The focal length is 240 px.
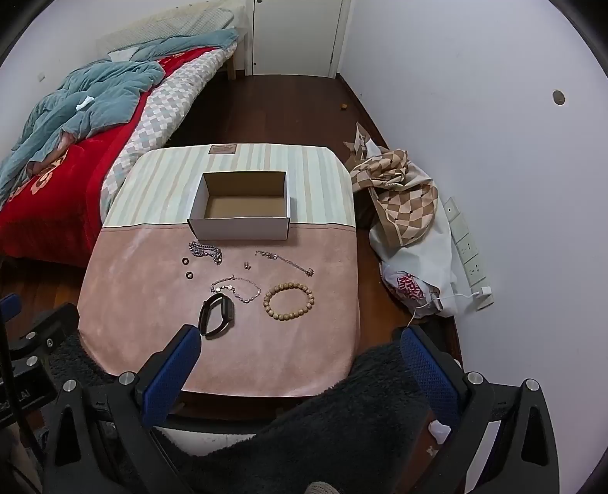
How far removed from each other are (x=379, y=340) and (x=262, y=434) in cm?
65.9

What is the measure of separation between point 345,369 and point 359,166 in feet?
2.70

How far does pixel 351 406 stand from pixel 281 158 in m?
0.57

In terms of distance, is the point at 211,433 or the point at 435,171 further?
the point at 435,171

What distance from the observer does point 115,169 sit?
0.49 metres

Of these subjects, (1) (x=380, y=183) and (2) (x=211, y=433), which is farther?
(1) (x=380, y=183)

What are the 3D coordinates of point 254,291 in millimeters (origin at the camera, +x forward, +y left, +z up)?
(408, 87, -77)

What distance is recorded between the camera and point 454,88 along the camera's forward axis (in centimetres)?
66.6

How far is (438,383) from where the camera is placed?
0.220 feet

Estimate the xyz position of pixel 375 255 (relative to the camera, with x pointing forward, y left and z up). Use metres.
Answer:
(1.004, -0.311, -0.037)

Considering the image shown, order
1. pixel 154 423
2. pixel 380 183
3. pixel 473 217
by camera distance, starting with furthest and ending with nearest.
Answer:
pixel 380 183 > pixel 473 217 > pixel 154 423

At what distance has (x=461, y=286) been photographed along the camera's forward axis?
767 mm

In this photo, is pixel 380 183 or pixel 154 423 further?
pixel 380 183

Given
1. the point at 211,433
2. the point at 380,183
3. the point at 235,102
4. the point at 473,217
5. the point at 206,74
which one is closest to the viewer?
the point at 211,433

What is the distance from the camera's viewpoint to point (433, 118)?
2.805 ft

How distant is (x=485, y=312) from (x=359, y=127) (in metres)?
1.01

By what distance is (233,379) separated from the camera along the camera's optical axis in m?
0.33

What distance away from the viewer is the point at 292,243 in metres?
0.47

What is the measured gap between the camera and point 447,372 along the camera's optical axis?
2.60 inches

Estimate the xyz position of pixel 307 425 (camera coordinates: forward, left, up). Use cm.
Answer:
(26.2, -0.5, -24.5)

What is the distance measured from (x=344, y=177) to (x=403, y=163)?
48.0 centimetres

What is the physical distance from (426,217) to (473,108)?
19.24 inches

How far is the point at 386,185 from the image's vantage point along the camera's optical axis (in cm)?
90.7
